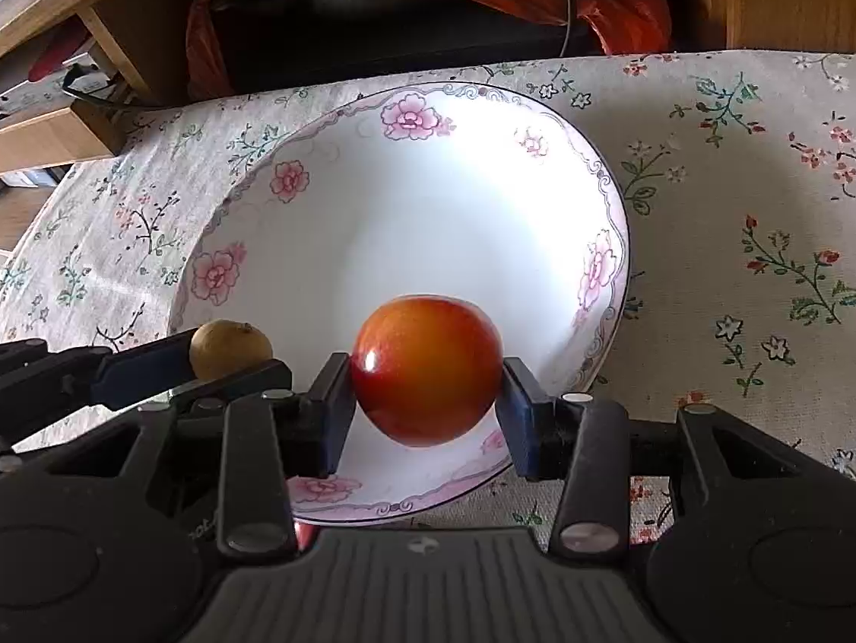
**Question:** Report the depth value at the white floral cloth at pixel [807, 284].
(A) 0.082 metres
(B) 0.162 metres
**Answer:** B

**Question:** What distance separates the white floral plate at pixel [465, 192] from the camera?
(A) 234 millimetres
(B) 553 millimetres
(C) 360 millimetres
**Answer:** A

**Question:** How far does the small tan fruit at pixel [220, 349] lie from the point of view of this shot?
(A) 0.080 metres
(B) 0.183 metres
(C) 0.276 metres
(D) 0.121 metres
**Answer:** B

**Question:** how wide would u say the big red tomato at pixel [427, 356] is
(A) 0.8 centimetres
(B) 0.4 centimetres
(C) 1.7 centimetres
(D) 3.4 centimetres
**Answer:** D

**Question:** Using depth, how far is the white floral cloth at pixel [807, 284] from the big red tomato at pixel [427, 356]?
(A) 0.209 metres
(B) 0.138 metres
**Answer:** B

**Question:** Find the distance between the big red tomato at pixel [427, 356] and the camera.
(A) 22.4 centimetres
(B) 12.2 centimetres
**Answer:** B

